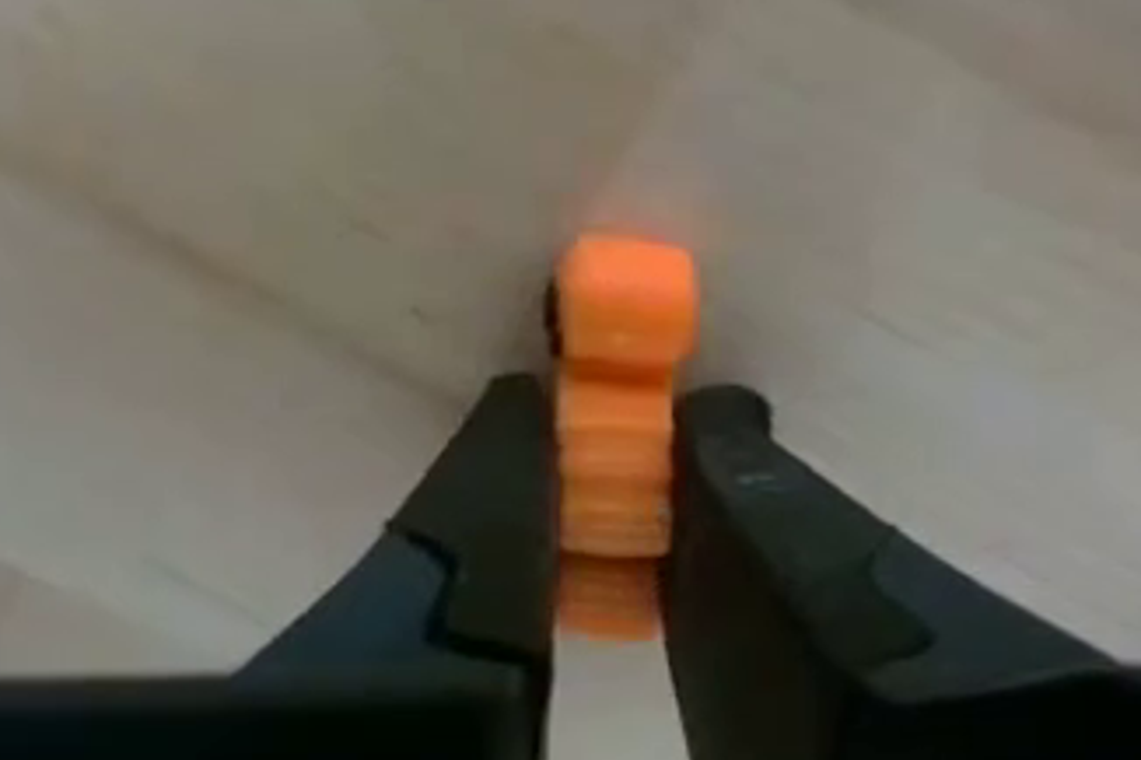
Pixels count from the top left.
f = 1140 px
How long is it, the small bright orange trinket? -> about 35 millimeters
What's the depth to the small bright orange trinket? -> about 100 millimeters
